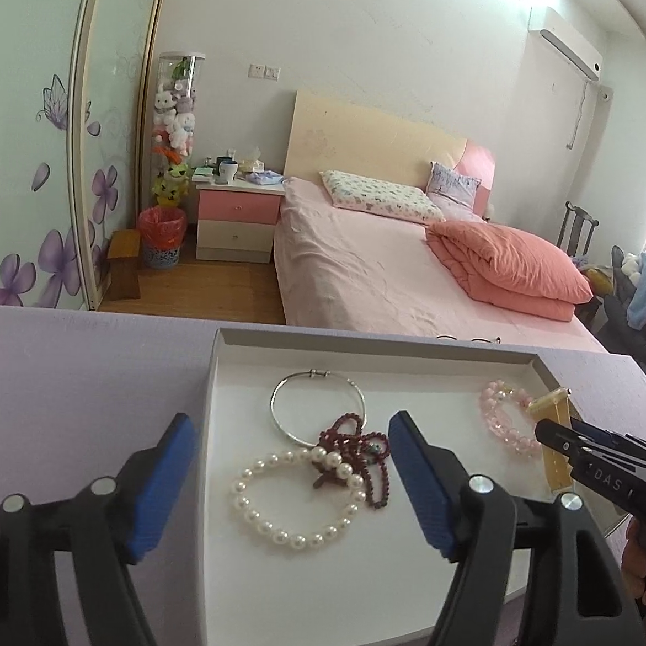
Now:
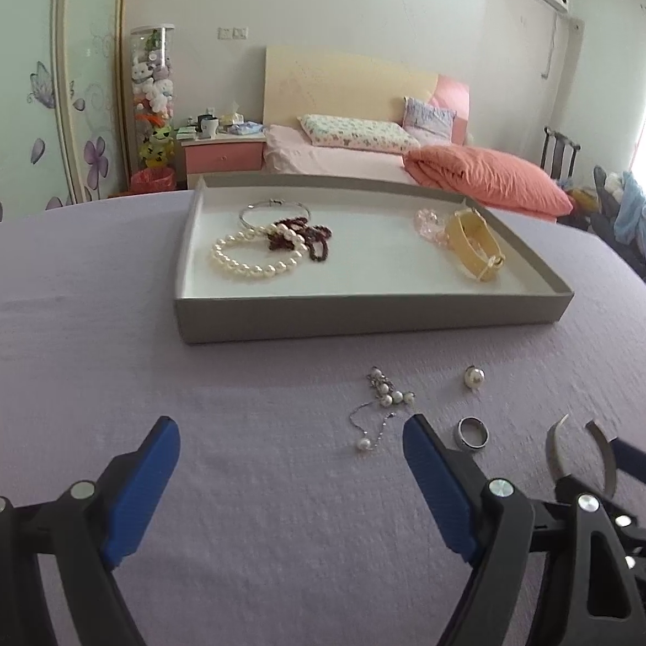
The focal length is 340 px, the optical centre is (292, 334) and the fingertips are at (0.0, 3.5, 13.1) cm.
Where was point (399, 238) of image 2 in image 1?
[465, 437]
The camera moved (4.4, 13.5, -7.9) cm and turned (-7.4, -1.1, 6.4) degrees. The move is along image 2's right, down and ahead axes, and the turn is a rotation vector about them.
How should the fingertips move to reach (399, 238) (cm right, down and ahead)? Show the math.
Same point in image 1: (465, 437)
Lens distortion: too large to triangulate
Depth ~ 31.8 cm
Right of the camera ~ 10.7 cm
Down from the camera ~ -9.6 cm
Offset = (right, down, depth) - fingertips = (10.7, -9.6, 31.8) - (0.0, 3.5, 13.1) = (10.7, -13.1, 18.7) cm
Between the fingers? no
